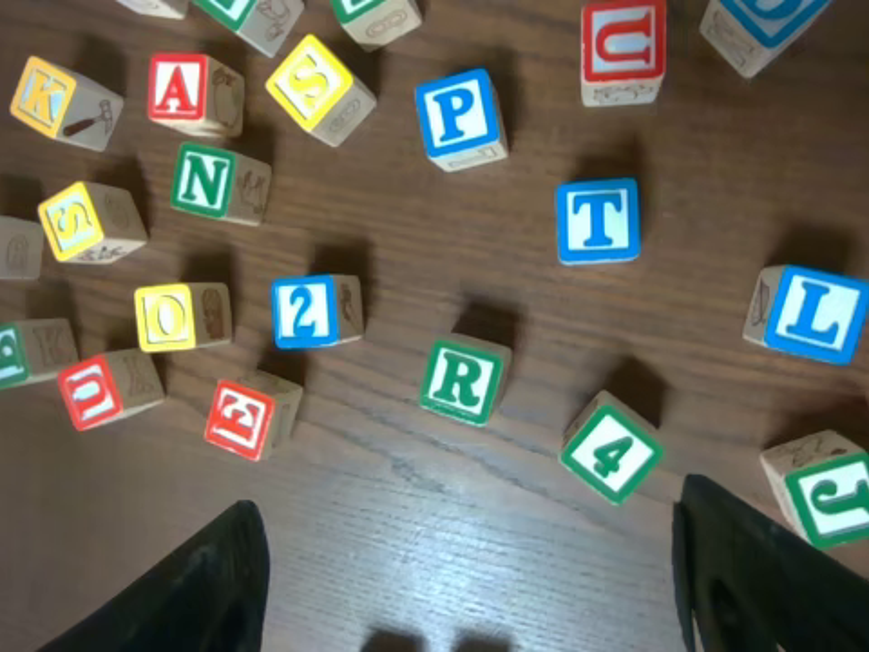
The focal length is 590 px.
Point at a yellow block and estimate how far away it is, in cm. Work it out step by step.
Location: (312, 80)
Edges: (284, 108), (334, 58)
Size in the image = √((334 - 284)² + (108 - 58)²) = 71 px
Real size ≈ 3.0 cm
Depth = focal length · real size / size in the image = 590 · 3.0 / 71 = 24.9 cm
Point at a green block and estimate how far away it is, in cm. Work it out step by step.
Location: (835, 489)
Edges: (826, 463), (855, 538)
Size in the image = √((855 - 826)² + (538 - 463)²) = 80 px
Real size ≈ 2.9 cm
Depth = focal length · real size / size in the image = 590 · 2.9 / 80 = 21.4 cm
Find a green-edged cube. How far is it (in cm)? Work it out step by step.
Location: (466, 373)
Edges: (454, 418), (475, 339)
Size in the image = √((475 - 454)² + (418 - 339)²) = 82 px
Real size ≈ 3.3 cm
Depth = focal length · real size / size in the image = 590 · 3.3 / 82 = 23.7 cm
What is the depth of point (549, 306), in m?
0.26
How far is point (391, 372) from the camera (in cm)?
27.7
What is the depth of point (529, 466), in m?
0.27
